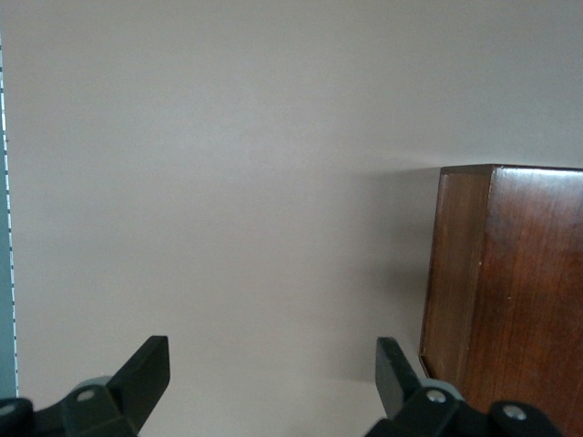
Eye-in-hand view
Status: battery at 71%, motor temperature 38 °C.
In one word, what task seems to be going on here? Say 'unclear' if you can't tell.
Unclear
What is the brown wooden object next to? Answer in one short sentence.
The brown wooden object is next to a pale wall.
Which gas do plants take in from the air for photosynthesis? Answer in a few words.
Carbon dioxide
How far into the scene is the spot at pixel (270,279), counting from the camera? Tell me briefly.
The camera is separated from the spot at pixel (270,279) by 26.1 in.
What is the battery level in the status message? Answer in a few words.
71%
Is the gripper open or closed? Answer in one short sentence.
The gripper is open.
